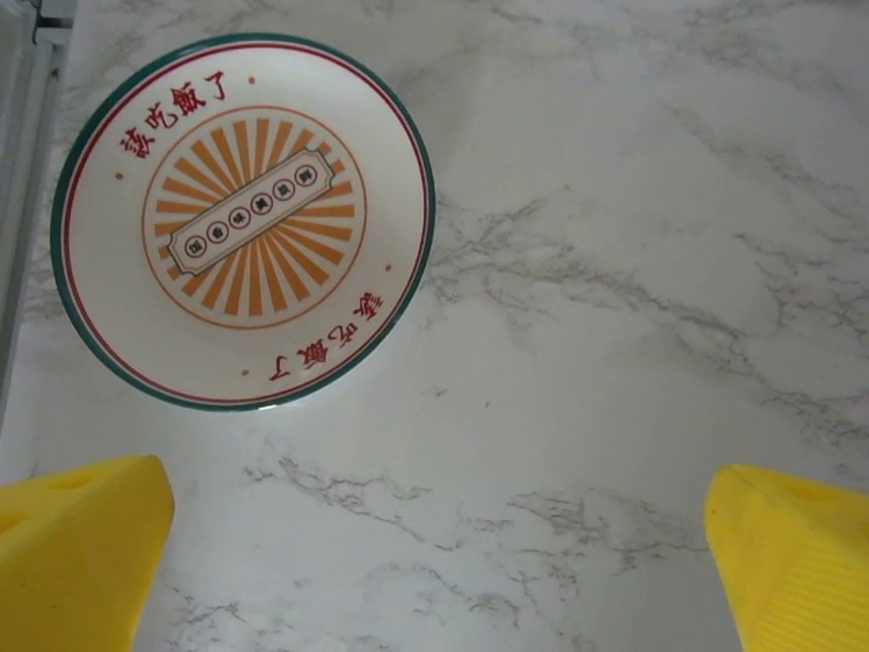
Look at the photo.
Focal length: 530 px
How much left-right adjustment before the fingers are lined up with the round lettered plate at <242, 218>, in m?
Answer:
From here, 0.109 meters to the left.
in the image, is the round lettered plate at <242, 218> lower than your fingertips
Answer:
No.
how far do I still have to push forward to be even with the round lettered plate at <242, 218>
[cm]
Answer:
That'd be 21.1 centimeters.
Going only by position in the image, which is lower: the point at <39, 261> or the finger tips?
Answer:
In the image, the finger tips appear lower than the point at <39, 261>.
